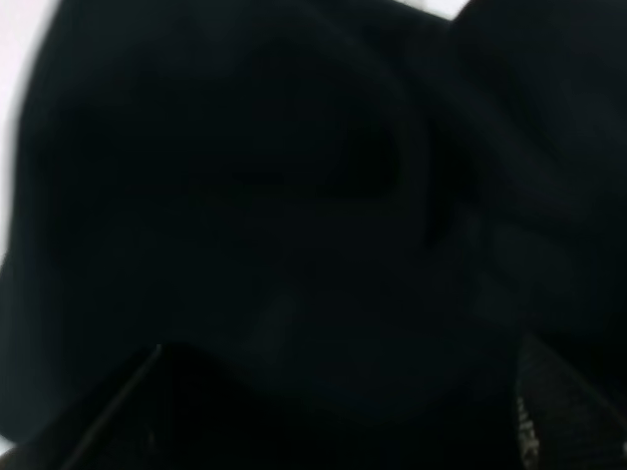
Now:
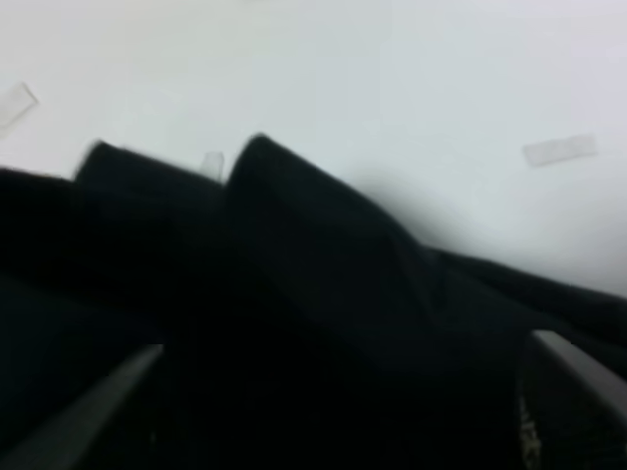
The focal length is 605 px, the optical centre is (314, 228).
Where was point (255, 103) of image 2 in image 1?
out of view
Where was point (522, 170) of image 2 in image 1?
out of view
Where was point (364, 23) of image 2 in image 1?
out of view
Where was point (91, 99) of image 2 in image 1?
out of view
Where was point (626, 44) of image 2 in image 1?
out of view
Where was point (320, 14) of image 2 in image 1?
out of view
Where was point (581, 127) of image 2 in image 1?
out of view
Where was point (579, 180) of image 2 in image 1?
out of view
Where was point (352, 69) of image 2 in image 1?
out of view
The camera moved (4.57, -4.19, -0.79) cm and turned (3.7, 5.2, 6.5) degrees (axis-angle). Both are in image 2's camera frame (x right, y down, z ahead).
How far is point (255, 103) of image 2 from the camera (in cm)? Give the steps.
In image 1: out of view, so can't triangulate
Depth by eye ≈ 24.8 cm
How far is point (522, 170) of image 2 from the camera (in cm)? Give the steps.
In image 1: out of view, so can't triangulate
Depth by eye ≈ 23.6 cm
